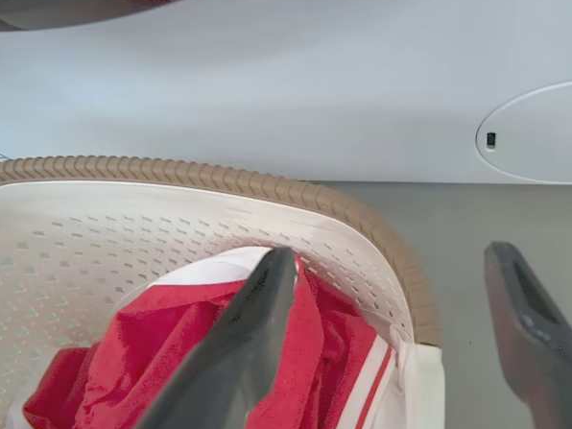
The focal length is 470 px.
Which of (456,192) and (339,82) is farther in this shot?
(456,192)

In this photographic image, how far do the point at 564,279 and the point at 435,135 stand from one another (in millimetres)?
130

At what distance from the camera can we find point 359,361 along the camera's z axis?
0.764 ft

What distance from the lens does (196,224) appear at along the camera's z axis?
0.780 feet

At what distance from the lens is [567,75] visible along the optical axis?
15.4cm

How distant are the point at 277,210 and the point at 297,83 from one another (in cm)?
5.6

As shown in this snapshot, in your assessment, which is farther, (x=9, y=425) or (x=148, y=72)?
(x=9, y=425)

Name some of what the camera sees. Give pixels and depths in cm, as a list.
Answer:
- basket [152,170]: 22.4 cm

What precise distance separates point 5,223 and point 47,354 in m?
0.091

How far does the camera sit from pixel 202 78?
21.7 centimetres

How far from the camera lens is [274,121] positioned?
244mm

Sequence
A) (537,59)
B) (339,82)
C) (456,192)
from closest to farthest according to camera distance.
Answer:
(537,59), (339,82), (456,192)

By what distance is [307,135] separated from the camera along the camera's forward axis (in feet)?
0.823

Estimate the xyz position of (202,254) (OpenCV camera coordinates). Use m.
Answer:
(-0.041, 0.021, 0.257)

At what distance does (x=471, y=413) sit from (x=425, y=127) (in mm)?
165

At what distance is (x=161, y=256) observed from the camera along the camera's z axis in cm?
27.1

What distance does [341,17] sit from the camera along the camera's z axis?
6.12 inches

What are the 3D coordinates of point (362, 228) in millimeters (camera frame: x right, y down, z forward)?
(29, 6, 177)
